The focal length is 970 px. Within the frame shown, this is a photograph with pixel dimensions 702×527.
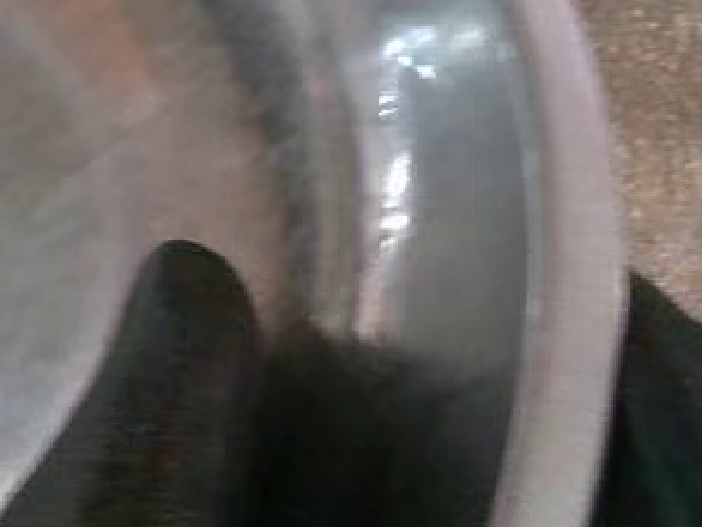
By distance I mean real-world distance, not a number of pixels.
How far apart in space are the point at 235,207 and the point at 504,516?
0.055m

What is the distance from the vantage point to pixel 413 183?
0.352 feet

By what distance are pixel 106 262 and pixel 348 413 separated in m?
0.033

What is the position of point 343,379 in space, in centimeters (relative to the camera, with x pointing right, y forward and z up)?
(-0.1, 10.1, -1.2)

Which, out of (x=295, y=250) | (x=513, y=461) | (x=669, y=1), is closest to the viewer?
(x=513, y=461)

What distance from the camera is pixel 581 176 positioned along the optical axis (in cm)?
8.2

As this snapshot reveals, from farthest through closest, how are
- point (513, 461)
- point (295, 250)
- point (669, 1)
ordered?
point (669, 1) > point (295, 250) > point (513, 461)

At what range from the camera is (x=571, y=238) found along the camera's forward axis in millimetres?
79

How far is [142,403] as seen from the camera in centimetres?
7.1

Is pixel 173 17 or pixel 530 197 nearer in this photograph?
pixel 530 197

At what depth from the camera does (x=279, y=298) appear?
108 mm

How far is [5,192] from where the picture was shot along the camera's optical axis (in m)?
0.113

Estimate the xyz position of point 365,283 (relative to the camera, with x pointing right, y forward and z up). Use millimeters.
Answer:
(1, 106, -2)

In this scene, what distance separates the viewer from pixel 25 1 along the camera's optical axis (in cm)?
12.7

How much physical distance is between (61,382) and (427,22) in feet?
0.183

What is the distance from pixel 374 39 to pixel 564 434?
5.8cm

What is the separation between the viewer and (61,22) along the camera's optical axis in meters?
0.125

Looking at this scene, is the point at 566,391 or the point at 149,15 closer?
the point at 566,391

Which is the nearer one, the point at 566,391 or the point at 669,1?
the point at 566,391

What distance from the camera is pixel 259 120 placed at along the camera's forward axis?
0.385 feet

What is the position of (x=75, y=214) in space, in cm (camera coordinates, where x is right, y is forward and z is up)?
(-3.2, 11.2, 0.6)

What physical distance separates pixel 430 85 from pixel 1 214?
5.1 centimetres
